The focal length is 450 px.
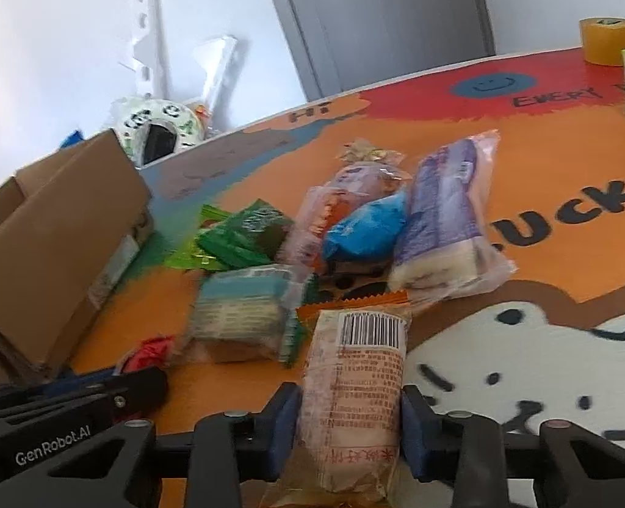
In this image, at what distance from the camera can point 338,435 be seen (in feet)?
0.39

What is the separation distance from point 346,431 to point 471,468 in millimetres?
54

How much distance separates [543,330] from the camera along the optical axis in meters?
0.17

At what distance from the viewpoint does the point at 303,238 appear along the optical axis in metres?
0.24

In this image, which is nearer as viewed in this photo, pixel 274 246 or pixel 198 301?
pixel 198 301

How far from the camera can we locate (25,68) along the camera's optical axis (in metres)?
1.70

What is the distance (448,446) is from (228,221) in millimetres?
210

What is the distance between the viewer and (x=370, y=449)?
0.376 ft

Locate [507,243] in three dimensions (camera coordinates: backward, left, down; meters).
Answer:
(-0.222, -0.101, -0.007)

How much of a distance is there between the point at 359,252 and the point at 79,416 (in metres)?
0.15

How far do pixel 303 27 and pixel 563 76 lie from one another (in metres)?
1.54

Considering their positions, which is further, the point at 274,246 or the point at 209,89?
the point at 209,89

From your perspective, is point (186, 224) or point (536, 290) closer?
point (536, 290)

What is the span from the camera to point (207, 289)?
0.774 ft

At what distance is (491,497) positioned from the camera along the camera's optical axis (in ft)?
0.20

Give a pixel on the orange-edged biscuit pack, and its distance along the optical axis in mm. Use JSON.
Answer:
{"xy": [356, 389], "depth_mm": 128}

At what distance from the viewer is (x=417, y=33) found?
1.74 meters

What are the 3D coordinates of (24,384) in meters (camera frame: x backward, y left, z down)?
(-0.232, 0.180, 0.076)
